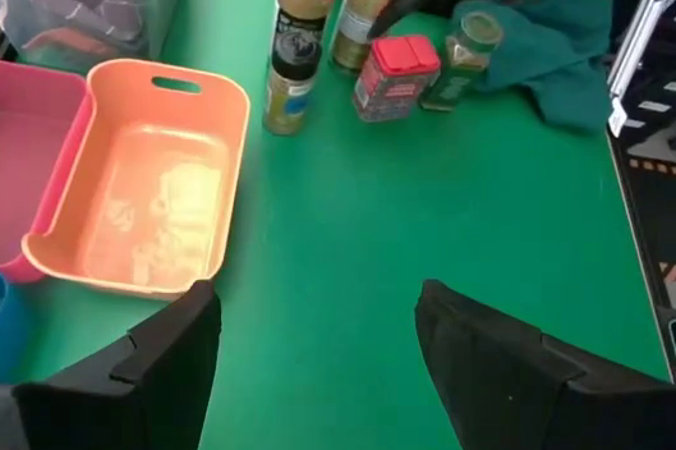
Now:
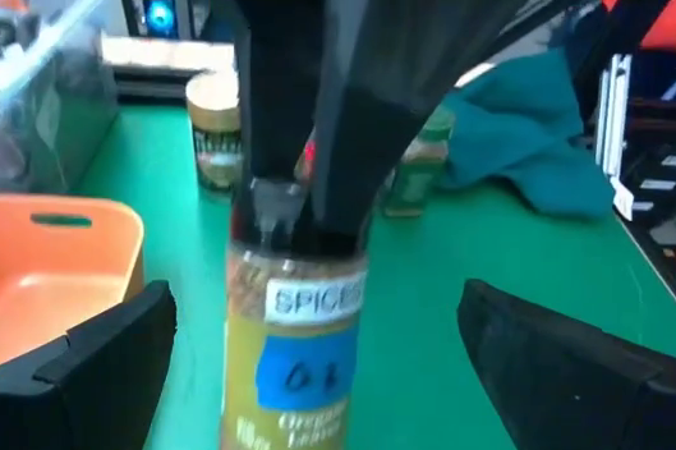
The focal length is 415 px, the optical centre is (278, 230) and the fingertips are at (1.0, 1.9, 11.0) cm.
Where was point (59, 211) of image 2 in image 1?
[175, 77]
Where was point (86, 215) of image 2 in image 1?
[197, 83]
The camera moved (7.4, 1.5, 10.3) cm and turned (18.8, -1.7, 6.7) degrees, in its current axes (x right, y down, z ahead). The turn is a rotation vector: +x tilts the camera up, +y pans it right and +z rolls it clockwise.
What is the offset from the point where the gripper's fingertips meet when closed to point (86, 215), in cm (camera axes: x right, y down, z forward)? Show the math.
Match in image 1: (197, 83)
Lens distortion: small
Corrected for the turn = (197, 83) rotated by (-18.8, 1.7, -6.7) degrees = (206, 234)
Parallax in x = 206 - 86 = 120 px
Pixels from centre = 206 - 278 = -72 px
Depth = (focal length * move right - pixels from centre * move ahead) / parallax = (415 * 7.4 - (-72) * 10.3) / 120 = (3071 - (-741.6)) / 120 = 3812.6 / 120 = 31.8 cm
Right of the camera = (x - centre x) * depth / focal length = (86 - 278) * 31.8 / 415 = -14.7 cm
Down from the camera = (y - centre y) * depth / focal length = (215 - 230) * 31.8 / 415 = -1.1 cm
Offset = (right, down, depth) - fingertips = (-14.7, -1.1, 31.8) - (1.0, 1.9, 11.0) = (-15.7, -3.0, 20.8) cm
Between the fingers? no
